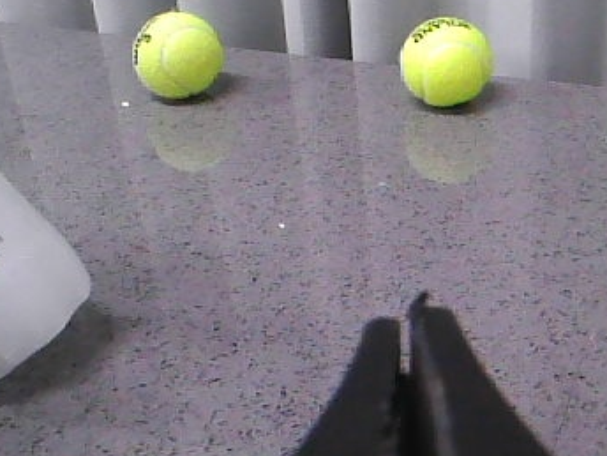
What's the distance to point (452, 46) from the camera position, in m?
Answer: Close to 0.598 m.
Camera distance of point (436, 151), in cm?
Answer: Point (436, 151) sits about 57.7 cm away.
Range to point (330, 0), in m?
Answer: 0.752 m, roughly.
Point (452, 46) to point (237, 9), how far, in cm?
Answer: roughly 26.9 cm
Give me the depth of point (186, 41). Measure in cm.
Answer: About 65.3 cm from the camera.
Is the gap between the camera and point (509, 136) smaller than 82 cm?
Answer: yep
